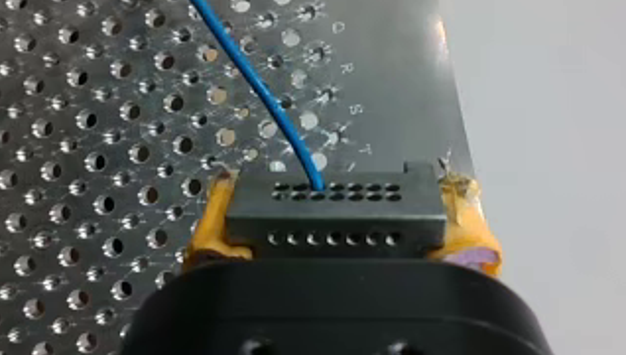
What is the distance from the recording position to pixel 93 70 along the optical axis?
0.282 metres

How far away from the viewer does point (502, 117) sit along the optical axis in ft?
0.946

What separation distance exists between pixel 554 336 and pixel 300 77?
0.178m

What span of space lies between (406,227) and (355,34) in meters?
0.190

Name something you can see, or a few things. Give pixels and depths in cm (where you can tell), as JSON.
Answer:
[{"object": "blue cable", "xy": [225, 48]}, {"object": "black multi-hole connector", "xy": [333, 206], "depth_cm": 11.4}]

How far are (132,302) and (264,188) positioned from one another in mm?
186

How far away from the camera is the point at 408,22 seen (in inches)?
11.21

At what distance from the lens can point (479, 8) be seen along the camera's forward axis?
0.289 metres

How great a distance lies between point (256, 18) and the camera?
0.931 feet

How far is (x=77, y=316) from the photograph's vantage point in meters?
0.280

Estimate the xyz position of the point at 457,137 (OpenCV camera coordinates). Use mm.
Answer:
(71, -20, 285)

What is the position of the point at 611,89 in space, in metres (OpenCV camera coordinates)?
(0.149, -0.044, 0.289)

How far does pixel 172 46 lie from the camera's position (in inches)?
11.09

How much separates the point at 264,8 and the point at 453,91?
10.0cm

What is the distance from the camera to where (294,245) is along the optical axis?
0.375ft
